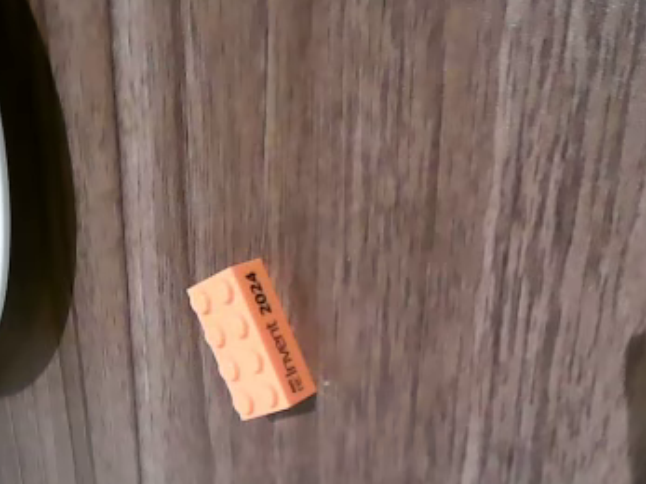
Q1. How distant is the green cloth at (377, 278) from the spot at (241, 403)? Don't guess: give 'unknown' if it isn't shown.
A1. unknown

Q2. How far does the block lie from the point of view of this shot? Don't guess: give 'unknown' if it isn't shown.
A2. 150mm

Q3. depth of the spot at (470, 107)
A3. 122mm

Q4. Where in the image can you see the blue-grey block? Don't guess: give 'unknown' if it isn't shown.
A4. unknown

